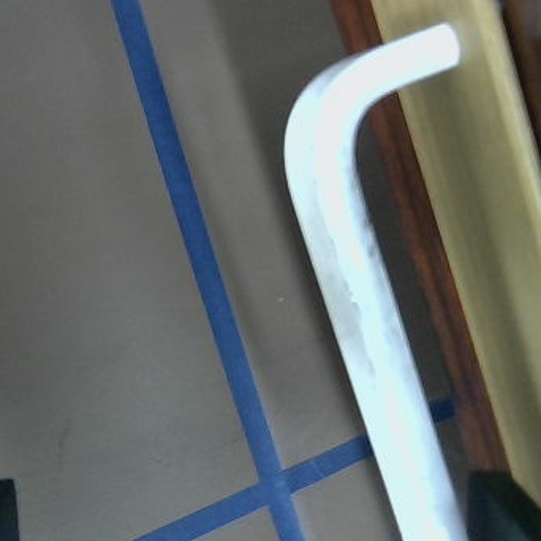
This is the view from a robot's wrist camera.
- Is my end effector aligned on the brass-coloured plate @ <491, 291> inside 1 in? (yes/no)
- No.
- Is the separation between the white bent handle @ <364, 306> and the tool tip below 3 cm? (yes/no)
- No.
